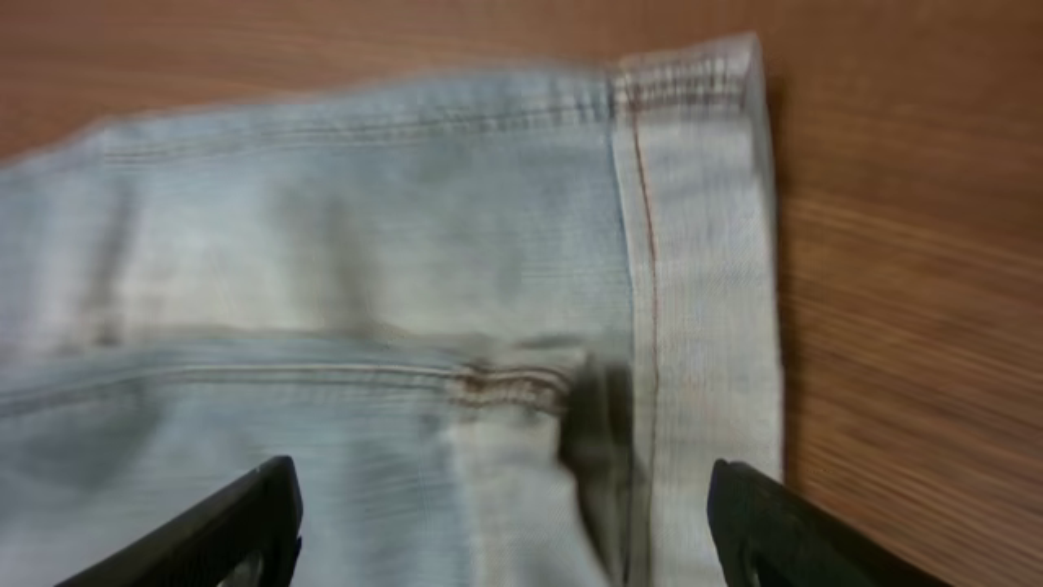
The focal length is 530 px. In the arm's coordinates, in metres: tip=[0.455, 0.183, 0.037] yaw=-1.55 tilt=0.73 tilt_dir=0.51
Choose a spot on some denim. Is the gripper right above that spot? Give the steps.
Denim: pixel (509, 217)
Spot straight below the gripper: (586, 459)
Error right in the image: about -0.024 m
Error up in the image: about 0.071 m
Image right, in the arm's axes = (cos(yaw), sin(yaw)) = (cos(-1.55), sin(-1.55)) = (0.021, -1.000)
Image up, in the arm's axes = (-sin(yaw), cos(yaw)) = (1.000, 0.021)
Move = error right * image right + error up * image up = -0.024 * (0.021, -1.000) + 0.071 * (1.000, 0.021) = (0.070, 0.025) m
Target = tip + move = (0.455, 0.183) + (0.070, 0.025) = (0.525, 0.208) m
Length of the move = sqrt(0.070^2 + 0.025^2) = 0.074 m
Lined up (within 0.02 m)? 0.074 >= 0.02, so no
